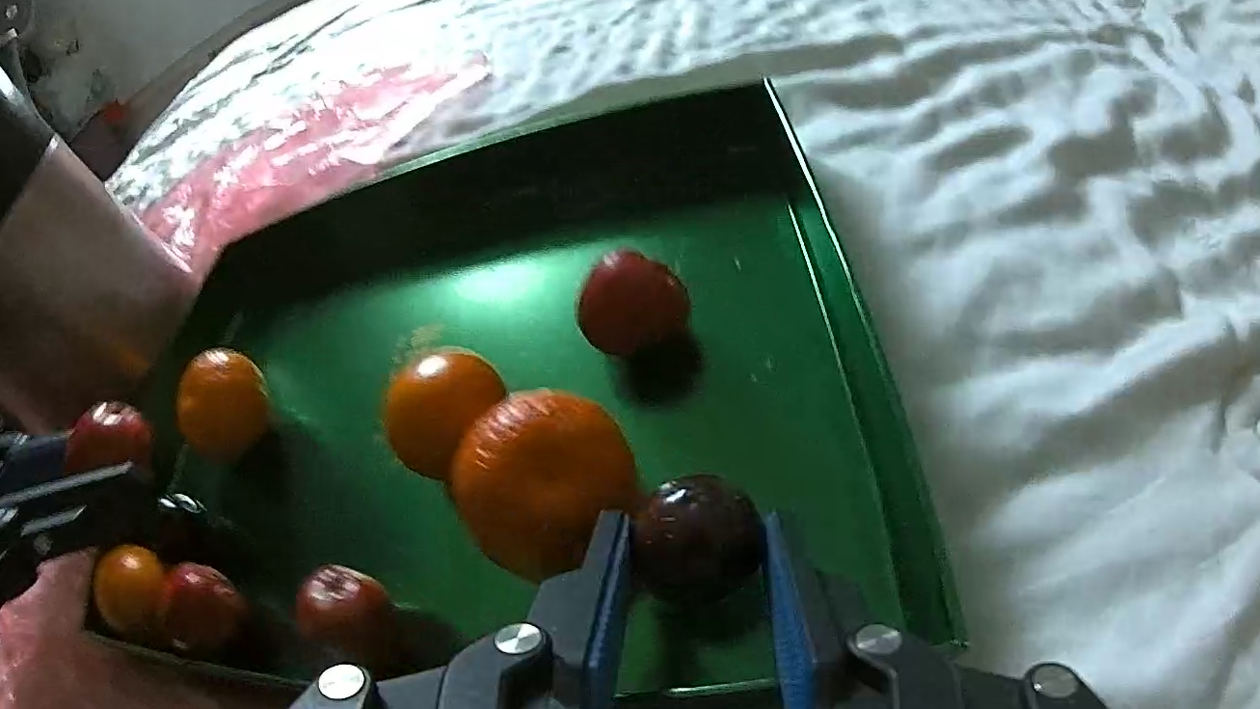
- Down or up in the picture: which way must the large orange near (x=544, y=463) go to end up at the green tray near (x=473, y=245)?
(1) down
(2) up
- (2)
- Is the green tray near (x=473, y=245) positioned nearer to the camera than the large orange near (x=544, y=463), or farther away from it? Choose closer or farther.
(1) closer
(2) farther
- (2)
- vertically in the picture, does the small dark fruit near (x=699, y=536) go down or up to reach the green tray near (x=473, y=245)?
(1) down
(2) up
- (2)
- compared to the small dark fruit near (x=699, y=536), is the dark red fruit near (x=634, y=302) farther from or closer to the camera?
(1) farther
(2) closer
- (1)
- Is the dark red fruit near (x=634, y=302) over 0.06 m wide?
(1) Yes
(2) No
- (2)
- Relative position in the image: is the small dark fruit near (x=699, y=536) right or left of the green tray near (x=473, y=245)?
(1) right
(2) left
- (1)
